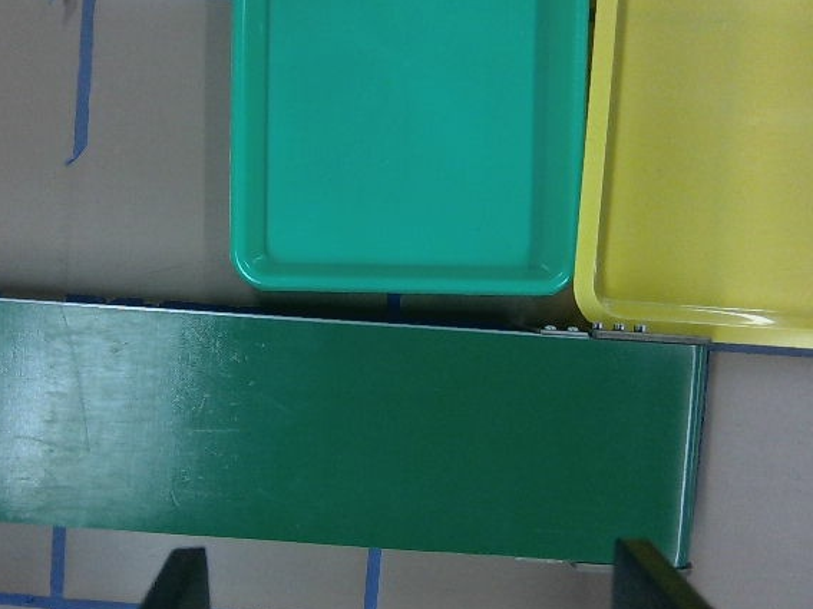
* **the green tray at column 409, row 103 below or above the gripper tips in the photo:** above
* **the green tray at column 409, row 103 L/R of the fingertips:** right
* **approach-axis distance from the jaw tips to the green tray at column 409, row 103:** 14 inches
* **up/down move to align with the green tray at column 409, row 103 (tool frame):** up 7 inches
